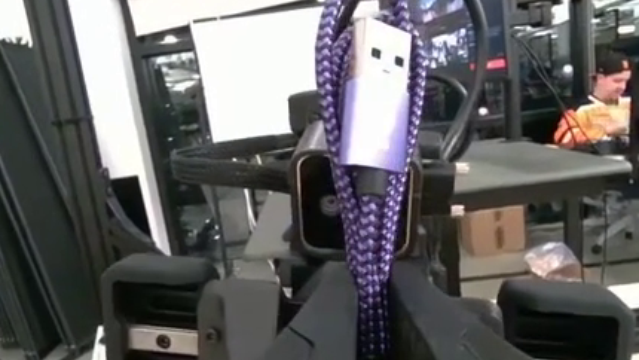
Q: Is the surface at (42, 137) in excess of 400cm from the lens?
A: No
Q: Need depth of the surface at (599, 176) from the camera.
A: 90.8cm
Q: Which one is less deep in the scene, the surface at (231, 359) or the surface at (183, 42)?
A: The surface at (231, 359)
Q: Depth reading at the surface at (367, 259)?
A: 9.4cm
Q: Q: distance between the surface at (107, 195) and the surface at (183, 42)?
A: 322.0cm
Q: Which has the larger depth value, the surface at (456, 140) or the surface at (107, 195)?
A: The surface at (107, 195)
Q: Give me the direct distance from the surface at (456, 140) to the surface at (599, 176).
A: 86.3cm
